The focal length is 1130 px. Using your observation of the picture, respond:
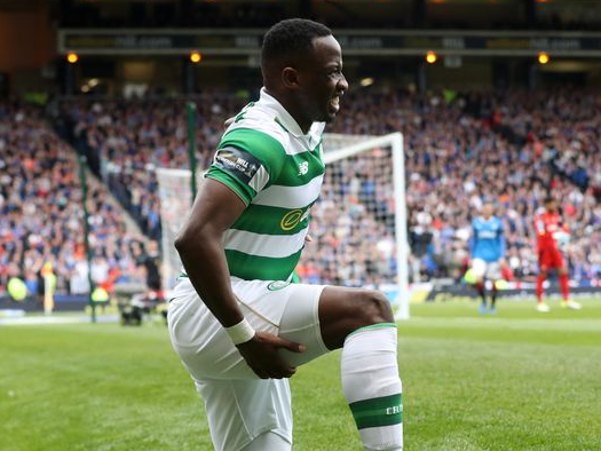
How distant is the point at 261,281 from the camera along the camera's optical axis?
12.9 feet

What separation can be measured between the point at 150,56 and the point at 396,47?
10.00 m

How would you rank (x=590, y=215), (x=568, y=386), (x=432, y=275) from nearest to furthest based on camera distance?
(x=568, y=386) → (x=432, y=275) → (x=590, y=215)

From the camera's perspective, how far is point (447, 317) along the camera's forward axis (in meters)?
21.1

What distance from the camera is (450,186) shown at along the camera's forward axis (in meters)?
39.8

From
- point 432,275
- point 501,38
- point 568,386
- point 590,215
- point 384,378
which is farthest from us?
point 501,38

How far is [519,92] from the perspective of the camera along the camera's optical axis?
158ft

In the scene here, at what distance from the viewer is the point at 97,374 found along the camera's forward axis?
12.1 metres

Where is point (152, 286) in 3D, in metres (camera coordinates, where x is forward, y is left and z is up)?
(23.50, 3.06, -1.27)

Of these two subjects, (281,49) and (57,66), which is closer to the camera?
(281,49)

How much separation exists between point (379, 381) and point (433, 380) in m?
5.84

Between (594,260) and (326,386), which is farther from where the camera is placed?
(594,260)

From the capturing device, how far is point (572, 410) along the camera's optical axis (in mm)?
7117

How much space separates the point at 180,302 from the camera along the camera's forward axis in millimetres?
4058

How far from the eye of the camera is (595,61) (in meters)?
51.8

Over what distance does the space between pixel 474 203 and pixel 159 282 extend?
17520mm

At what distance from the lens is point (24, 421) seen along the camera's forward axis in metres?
9.64

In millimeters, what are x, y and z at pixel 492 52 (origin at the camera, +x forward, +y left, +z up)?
(45819, -7828, 7060)

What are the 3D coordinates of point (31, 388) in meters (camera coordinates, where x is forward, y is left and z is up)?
(11.72, 2.77, -1.68)

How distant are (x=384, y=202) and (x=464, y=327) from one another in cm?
504

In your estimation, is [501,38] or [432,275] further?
[501,38]

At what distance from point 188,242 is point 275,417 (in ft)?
3.68

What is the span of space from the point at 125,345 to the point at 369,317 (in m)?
13.0
